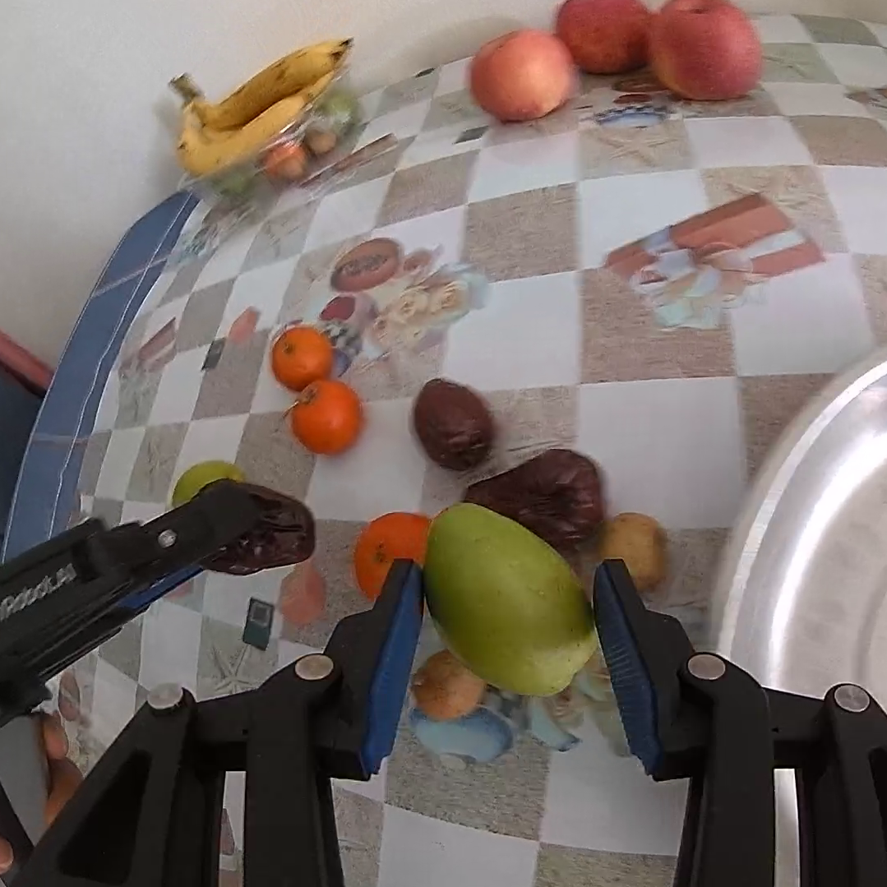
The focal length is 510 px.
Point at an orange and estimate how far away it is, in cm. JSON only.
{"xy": [393, 537], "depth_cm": 17.8}
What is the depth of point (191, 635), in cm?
23.2
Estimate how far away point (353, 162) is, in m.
0.36
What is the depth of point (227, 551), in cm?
14.9
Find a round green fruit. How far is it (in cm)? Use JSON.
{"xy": [507, 603], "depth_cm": 10.7}
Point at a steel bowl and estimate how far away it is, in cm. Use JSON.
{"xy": [877, 581], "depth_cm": 13.9}
